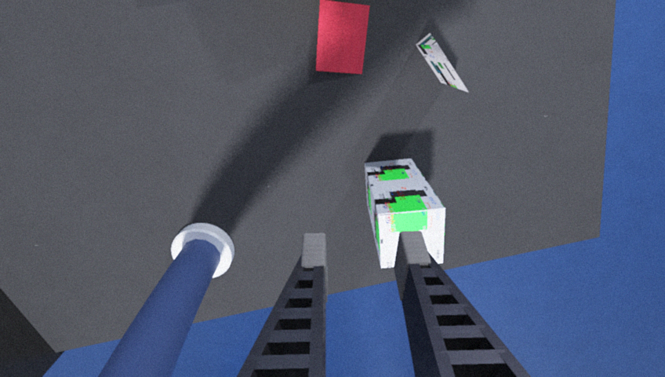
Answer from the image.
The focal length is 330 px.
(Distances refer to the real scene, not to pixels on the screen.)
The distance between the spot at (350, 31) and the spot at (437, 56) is 11cm.
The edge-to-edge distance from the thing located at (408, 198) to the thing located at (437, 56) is 10cm.
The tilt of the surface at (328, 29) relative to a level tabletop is 11°.
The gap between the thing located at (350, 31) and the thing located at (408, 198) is 12cm.
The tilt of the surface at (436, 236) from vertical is 90°.
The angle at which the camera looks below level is 66°.
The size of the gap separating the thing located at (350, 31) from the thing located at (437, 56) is 6cm.
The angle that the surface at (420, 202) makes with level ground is 90°.
